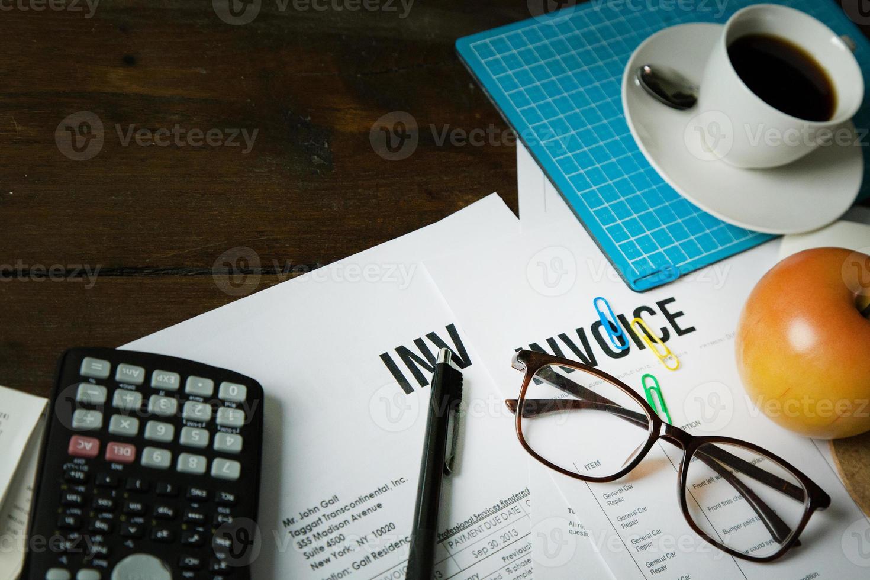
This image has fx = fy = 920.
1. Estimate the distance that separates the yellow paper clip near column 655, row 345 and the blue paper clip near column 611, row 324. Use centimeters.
2.1 cm.
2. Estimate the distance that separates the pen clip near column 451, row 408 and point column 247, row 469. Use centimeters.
8.4 cm.
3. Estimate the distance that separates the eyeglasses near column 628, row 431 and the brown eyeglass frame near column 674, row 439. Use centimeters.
1.9 cm.
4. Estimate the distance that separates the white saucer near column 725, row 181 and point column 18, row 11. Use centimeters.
33.6 cm.
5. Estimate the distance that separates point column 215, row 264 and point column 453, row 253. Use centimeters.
10.3 cm.
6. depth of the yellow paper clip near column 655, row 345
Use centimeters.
40.2 cm.
